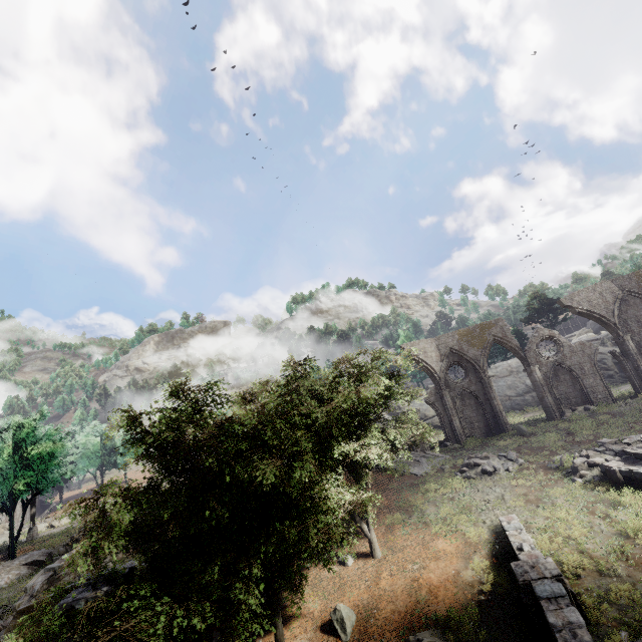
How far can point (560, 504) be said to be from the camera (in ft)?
50.7

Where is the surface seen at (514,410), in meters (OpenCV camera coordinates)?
(23.54, 10.94, 39.12)

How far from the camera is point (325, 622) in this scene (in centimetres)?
1238

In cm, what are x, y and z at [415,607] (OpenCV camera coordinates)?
(353, 1068, 1197)

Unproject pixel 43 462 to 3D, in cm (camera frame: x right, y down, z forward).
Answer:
(-2291, 1172, 2652)

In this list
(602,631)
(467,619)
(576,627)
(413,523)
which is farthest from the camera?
(413,523)

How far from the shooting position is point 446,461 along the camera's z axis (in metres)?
24.5

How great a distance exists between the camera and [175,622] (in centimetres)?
664

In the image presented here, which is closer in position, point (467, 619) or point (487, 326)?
point (467, 619)

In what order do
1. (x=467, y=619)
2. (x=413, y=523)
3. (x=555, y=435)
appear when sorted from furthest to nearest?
(x=555, y=435) > (x=413, y=523) > (x=467, y=619)

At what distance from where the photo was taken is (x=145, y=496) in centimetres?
757

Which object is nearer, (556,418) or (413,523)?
(413,523)

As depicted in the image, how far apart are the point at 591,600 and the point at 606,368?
3793 centimetres

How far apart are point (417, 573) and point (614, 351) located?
86.9 ft

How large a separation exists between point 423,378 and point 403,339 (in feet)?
23.9

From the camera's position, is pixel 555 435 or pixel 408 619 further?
pixel 555 435

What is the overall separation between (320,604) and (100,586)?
9.23 m

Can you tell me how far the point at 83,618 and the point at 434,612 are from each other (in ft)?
36.1

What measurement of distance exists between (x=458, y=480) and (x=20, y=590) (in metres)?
28.4

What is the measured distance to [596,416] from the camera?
79.9 feet

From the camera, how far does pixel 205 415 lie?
10.2 metres

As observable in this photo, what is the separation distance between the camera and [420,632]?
10.8 meters

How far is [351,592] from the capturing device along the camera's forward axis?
13.5m
